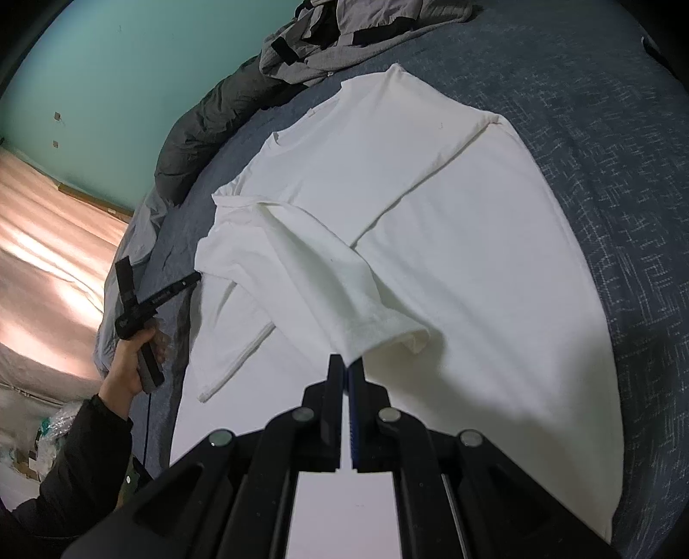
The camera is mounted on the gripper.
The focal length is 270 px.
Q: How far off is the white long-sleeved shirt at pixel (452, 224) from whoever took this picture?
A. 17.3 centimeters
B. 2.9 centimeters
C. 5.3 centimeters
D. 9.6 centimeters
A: A
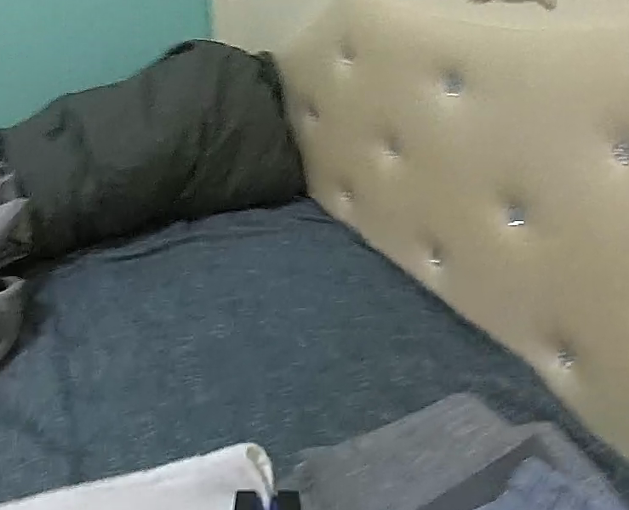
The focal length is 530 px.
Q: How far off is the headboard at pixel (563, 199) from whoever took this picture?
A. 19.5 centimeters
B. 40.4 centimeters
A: B
